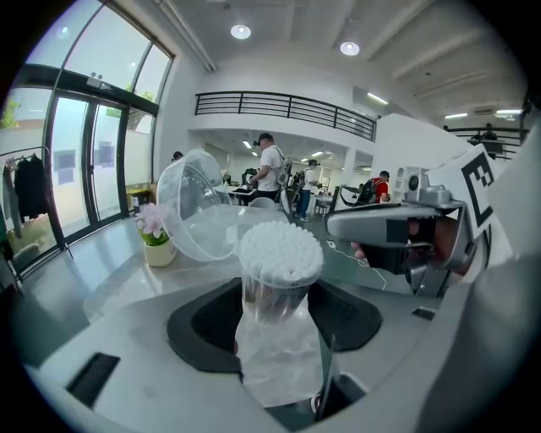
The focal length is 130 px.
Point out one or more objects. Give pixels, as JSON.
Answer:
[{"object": "clear cotton swab container", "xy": [275, 296]}]

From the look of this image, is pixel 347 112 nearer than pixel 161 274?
No

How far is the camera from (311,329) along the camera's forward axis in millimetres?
234

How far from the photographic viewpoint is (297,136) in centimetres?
348.1

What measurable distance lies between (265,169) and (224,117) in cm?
309.0

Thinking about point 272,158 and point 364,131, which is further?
point 364,131

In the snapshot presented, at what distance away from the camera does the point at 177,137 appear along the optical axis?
2836 millimetres

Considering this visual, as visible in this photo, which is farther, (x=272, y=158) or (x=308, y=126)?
(x=308, y=126)

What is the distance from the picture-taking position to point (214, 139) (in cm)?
458.8

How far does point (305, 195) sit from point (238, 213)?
243.3 centimetres

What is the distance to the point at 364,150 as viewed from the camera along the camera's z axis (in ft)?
11.129

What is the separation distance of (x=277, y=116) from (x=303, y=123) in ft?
2.525

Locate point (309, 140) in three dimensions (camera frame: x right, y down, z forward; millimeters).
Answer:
(1174, -2434, 3711)

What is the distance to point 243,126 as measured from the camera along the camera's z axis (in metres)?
3.231

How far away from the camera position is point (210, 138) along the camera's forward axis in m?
4.404

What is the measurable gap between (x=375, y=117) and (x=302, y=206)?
4.384 metres

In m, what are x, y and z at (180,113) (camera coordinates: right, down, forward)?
(-2.654, -2.926, 2.582)

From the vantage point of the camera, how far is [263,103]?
3.138 metres
